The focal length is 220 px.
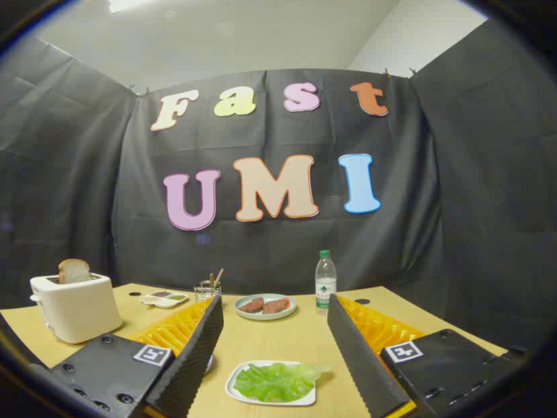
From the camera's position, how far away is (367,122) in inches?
39.55

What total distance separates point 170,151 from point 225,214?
50.7cm

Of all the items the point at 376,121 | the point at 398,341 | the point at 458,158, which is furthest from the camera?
the point at 376,121

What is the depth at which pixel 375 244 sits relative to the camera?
901mm

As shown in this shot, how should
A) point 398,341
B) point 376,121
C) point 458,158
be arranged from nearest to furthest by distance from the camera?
point 398,341, point 458,158, point 376,121

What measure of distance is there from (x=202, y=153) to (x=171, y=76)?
3.230 feet

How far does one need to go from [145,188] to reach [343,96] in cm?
120.5

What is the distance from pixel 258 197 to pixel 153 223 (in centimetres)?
54.9

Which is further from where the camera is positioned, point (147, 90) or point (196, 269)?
point (147, 90)

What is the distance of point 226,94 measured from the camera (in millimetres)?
1067

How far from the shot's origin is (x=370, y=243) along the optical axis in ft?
2.981

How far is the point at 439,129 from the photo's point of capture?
87.0 cm

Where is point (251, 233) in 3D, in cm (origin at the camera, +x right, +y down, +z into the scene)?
(-12.1, 12.5, 95.9)

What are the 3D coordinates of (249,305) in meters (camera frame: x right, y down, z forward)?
(-0.096, 0.355, 0.640)

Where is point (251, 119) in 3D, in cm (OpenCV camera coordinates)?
(-13.7, -52.3, 103.4)

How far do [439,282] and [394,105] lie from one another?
3.676 feet

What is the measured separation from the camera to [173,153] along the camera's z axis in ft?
3.374

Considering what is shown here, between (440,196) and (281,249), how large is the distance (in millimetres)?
860

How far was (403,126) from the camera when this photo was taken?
3.185 feet

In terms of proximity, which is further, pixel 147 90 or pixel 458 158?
pixel 147 90

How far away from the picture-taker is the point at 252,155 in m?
1.005

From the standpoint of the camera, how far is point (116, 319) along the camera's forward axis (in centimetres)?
37.5

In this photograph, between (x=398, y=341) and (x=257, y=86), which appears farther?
(x=257, y=86)
